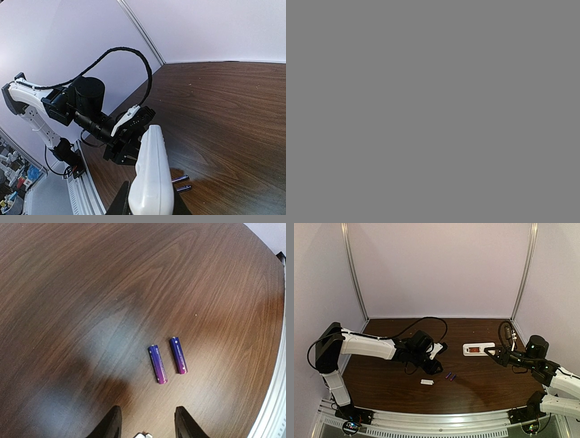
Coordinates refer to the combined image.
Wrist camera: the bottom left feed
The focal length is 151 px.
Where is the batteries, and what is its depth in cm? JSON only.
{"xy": [157, 364], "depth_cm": 15.9}
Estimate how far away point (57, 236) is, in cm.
17.9
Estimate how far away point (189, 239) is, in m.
0.228
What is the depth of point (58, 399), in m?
0.136
